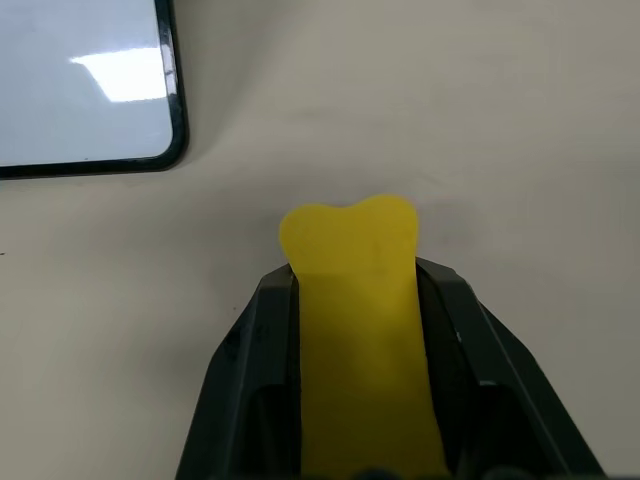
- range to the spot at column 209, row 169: 10.5 centimeters
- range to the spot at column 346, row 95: 10.9 centimeters
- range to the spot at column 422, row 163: 11.0 centimeters
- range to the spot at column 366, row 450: 7.5 centimeters
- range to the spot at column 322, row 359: 8.2 centimeters
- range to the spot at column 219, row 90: 10.4 centimeters
